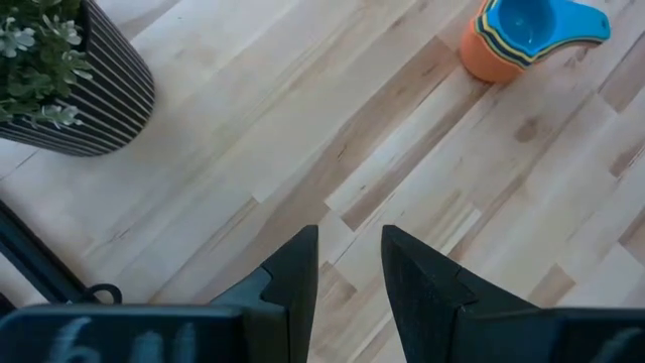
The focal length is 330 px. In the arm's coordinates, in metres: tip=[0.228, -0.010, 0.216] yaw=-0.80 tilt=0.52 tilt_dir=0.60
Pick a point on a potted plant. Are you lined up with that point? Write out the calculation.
Potted plant: at (68, 67)
Going straight down, the gripper lands at: (313, 240)
Error right in the picture: about -0.154 m
Error up in the picture: about 0.100 m
Picture right, in the arm's axes = (cos(yaw), sin(yaw)) = (cos(-0.80), sin(-0.80)) = (0.697, -0.717)
Picture up, in the arm's axes = (-sin(yaw), cos(yaw)) = (0.717, 0.697)
Move = error right * picture right + error up * picture up = -0.154 * (0.697, -0.717) + 0.100 * (0.717, 0.697) = (-0.036, 0.180) m
Target = tip + move = (0.228, -0.010) + (-0.036, 0.180) = (0.192, 0.170) m
Distance to move = sqrt((-0.036)^2 + 0.180^2) = 0.184 m
Lined up (within 0.02 m)? 0.184 >= 0.02, so no
